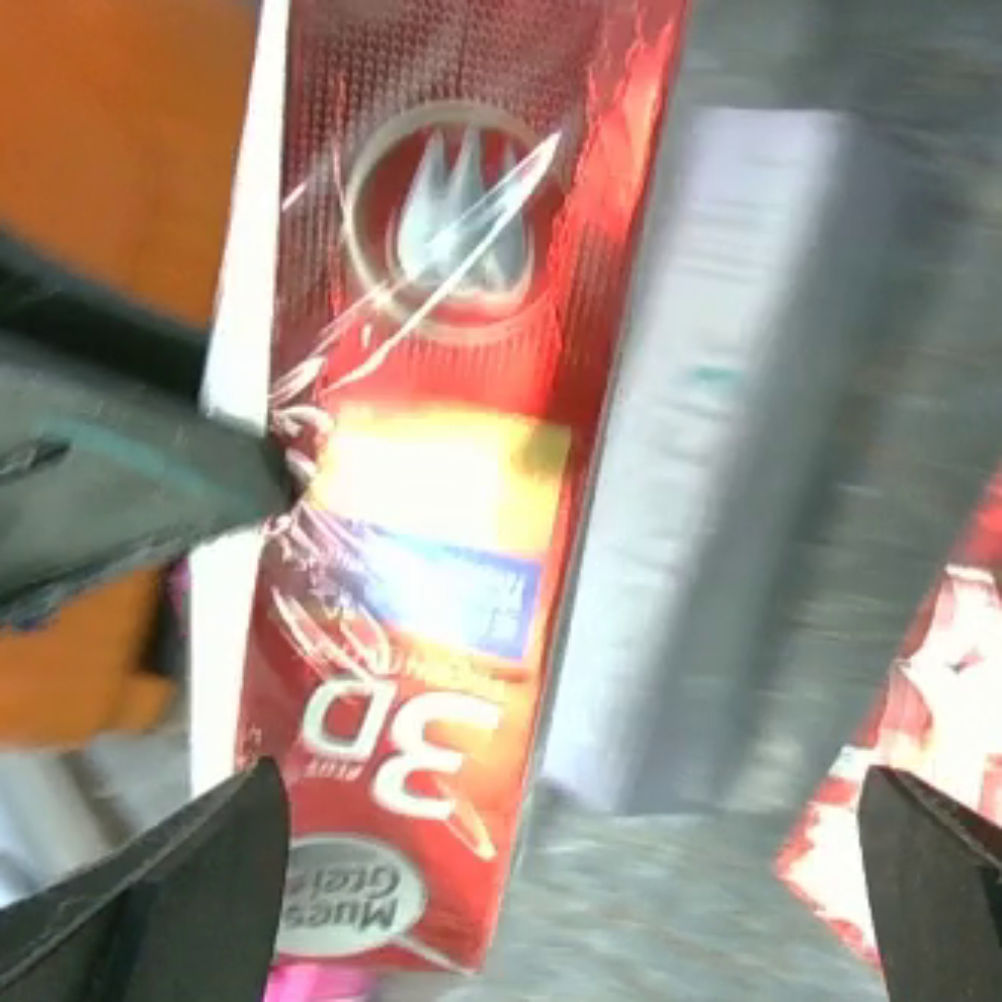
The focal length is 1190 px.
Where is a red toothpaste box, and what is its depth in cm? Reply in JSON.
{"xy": [463, 62], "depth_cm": 17.5}
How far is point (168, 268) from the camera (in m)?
0.470
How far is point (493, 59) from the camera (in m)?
0.175
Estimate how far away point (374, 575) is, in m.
0.201
